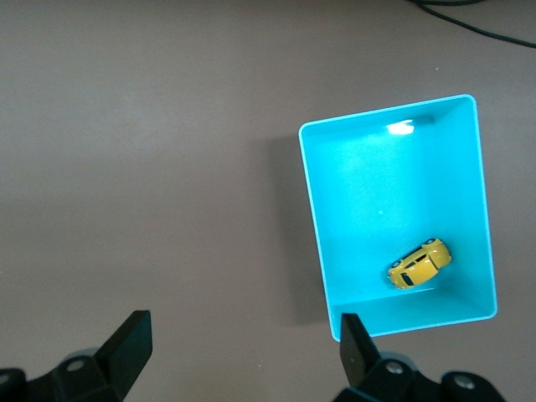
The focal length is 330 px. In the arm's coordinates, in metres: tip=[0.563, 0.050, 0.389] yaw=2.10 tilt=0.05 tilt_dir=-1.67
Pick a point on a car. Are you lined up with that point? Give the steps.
Car: pixel (419, 262)
Spot straight below the gripper: (271, 217)
Offset right in the image ≈ 0.239 m
Offset up in the image ≈ -0.070 m
Image right, in the arm's axes = (cos(yaw), sin(yaw)) = (cos(2.10), sin(2.10)) = (-0.505, 0.863)
Image up, in the arm's axes = (-sin(yaw), cos(yaw)) = (-0.863, -0.505)
Move = offset right × image right + offset up × image up = 0.239 × (-0.505, 0.863) + (-0.070) × (-0.863, -0.505) = (-0.060, 0.242) m
Goal = tip + move = (0.563, 0.050) + (-0.060, 0.242) = (0.503, 0.292) m
Distance to move = √((-0.060)² + 0.242²) = 0.249 m
Lined up (within 0.02 m)? 0.249 ≥ 0.02, so no
